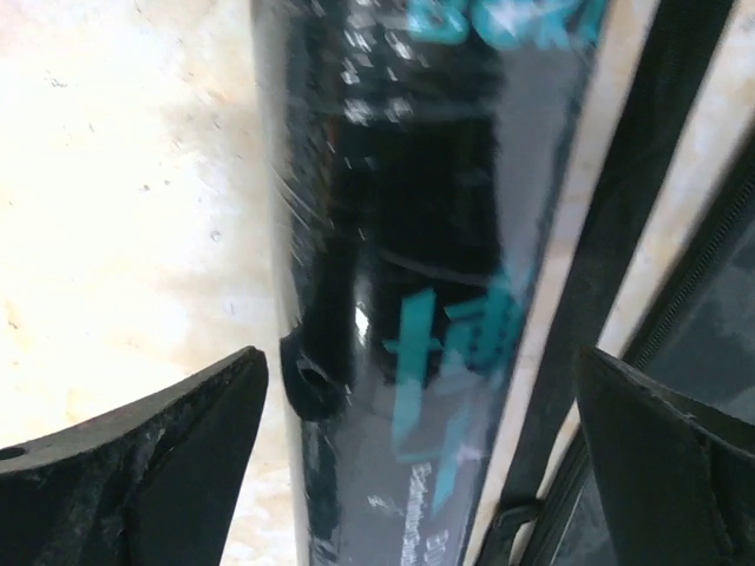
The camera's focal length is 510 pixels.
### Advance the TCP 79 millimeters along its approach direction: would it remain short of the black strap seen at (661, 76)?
no

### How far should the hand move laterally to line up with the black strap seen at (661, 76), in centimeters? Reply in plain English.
Lining my fingers up with the black strap seen at (661, 76) takes a sideways move of 6.9 centimeters right.

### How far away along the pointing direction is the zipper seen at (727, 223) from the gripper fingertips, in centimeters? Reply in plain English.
Projected onto the approach axis, the distance from the fingertips to the zipper seen at (727, 223) comes to 4.4 centimeters.

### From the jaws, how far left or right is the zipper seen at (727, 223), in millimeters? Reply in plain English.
The horizontal offset in the image from the tool tip to the zipper seen at (727, 223) is 102 millimeters right.

